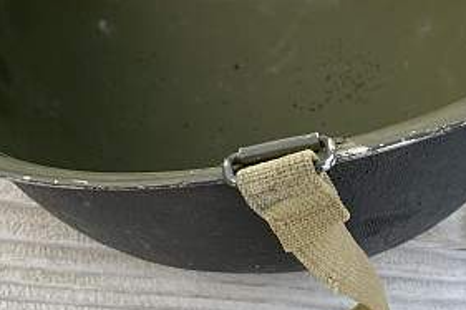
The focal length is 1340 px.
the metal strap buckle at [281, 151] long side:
3.6 centimetres
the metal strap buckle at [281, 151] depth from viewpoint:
44.3 centimetres
